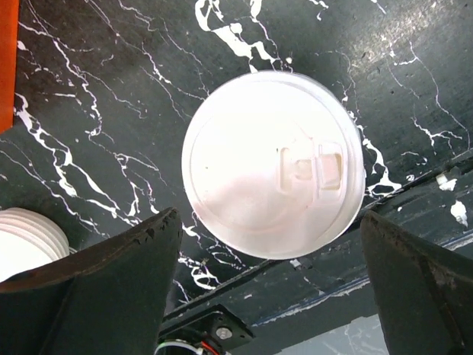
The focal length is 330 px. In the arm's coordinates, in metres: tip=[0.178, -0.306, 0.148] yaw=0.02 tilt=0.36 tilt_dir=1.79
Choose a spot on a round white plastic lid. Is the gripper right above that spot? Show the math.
Round white plastic lid: at (273, 166)
Going straight down, the gripper lands at: (270, 208)
Offset right in the picture ≈ 0.000 m
Offset up in the picture ≈ 0.020 m
Picture right, in the arm's axes = (cos(yaw), sin(yaw)) = (cos(0.02), sin(0.02)) = (1.000, 0.020)
Picture up, in the arm's axes = (-sin(yaw), cos(yaw)) = (-0.020, 1.000)
Move = offset right × picture right + offset up × picture up = 0.000 × (1.000, 0.020) + 0.020 × (-0.020, 1.000) = (0.000, 0.020) m
Goal = tip + move = (0.178, -0.306) + (0.000, 0.020) = (0.178, -0.286) m
Length of the move = √(0.000² + 0.020²) = 0.02000 m
Lined up (within 0.02 m)? 0.02000 ≥ 0.02, so no
